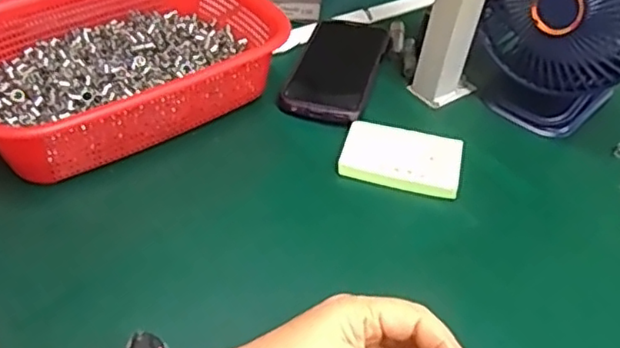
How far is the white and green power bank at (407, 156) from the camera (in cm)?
50.9
